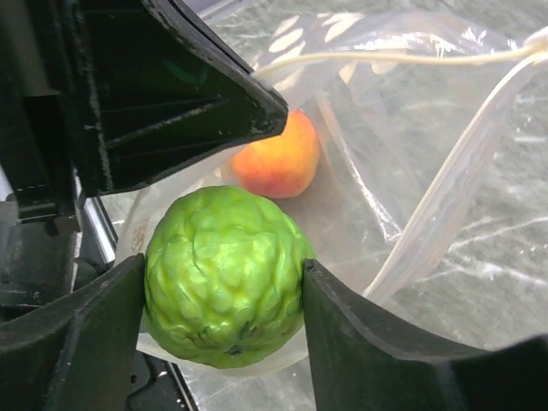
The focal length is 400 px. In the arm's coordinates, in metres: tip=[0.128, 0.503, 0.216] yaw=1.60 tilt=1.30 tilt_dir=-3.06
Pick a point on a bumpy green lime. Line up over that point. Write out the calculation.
Bumpy green lime: at (223, 292)
Spot straight below the gripper: (223, 266)
Error right in the image ≈ 0.006 m
Error up in the image ≈ -0.015 m
Image right, in the arm's axes = (cos(yaw), sin(yaw)) = (cos(1.60), sin(1.60)) = (-0.029, 1.000)
Image up, in the arm's axes = (-sin(yaw), cos(yaw)) = (-1.000, -0.029)
Move = error right * image right + error up * image up = 0.006 * (-0.029, 1.000) + (-0.015) * (-1.000, -0.029) = (0.015, 0.006) m
New position = tip + move = (0.128, 0.503) + (0.015, 0.006) = (0.143, 0.509) m
Length of the move = sqrt(0.015^2 + 0.006^2) = 0.016 m
Lined up to begin with (within 0.02 m)? 0.016 < 0.02, so yes
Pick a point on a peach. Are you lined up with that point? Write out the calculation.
Peach: at (279, 159)
Spot straight below the gripper: (223, 266)
Error right in the image ≈ 0.015 m
Error up in the image ≈ 0.121 m
Image right, in the arm's axes = (cos(yaw), sin(yaw)) = (cos(1.60), sin(1.60)) = (-0.029, 1.000)
Image up, in the arm's axes = (-sin(yaw), cos(yaw)) = (-1.000, -0.029)
Move = error right * image right + error up * image up = 0.015 * (-0.029, 1.000) + 0.121 * (-1.000, -0.029) = (-0.121, 0.011) m
New position = tip + move = (0.128, 0.503) + (-0.121, 0.011) = (0.007, 0.514) m
Length of the move = sqrt((-0.121)^2 + 0.011^2) = 0.121 m
Lined up (within 0.02 m)? 0.121 >= 0.02, so no
